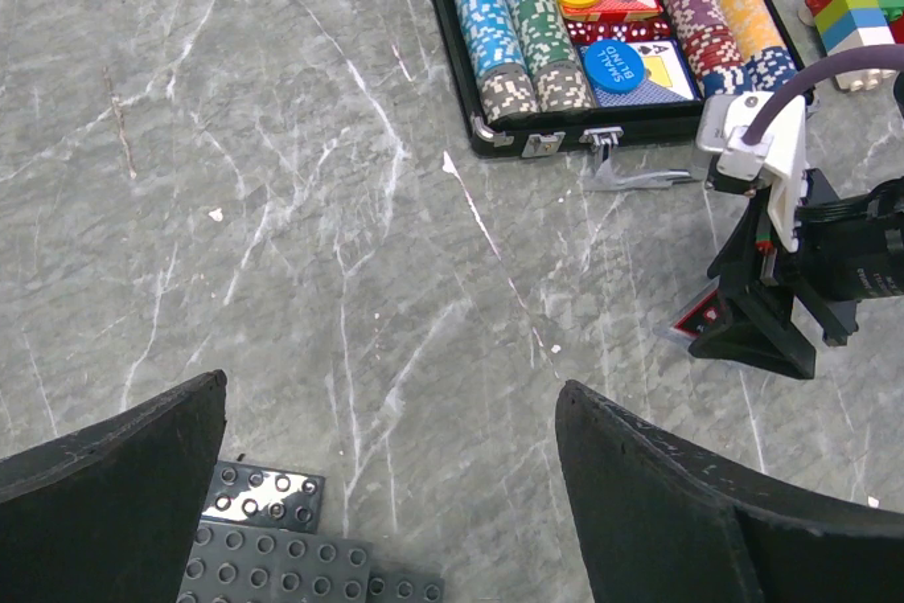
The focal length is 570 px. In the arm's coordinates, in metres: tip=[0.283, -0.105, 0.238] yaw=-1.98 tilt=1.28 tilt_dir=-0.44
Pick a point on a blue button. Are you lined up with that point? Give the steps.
Blue button: pixel (613, 62)
Where the gripper would land, going straight down: (358, 483)
Offset right in the picture ≈ 0.185 m
Offset up in the picture ≈ 0.323 m
Picture right, in the arm's axes = (cos(yaw), sin(yaw)) = (cos(-1.98), sin(-1.98)) = (-0.398, -0.917)
Picture up, in the arm's axes = (-sin(yaw), cos(yaw)) = (0.917, -0.398)
Move = offset right × picture right + offset up × picture up = 0.185 × (-0.398, -0.917) + 0.323 × (0.917, -0.398) = (0.223, -0.298) m
Target = tip + move = (0.283, -0.105) + (0.223, -0.298) = (0.506, -0.403) m
Distance to move = √(0.223² + (-0.298)²) = 0.372 m
Lined up (within 0.02 m)? 0.372 ≥ 0.02, so no
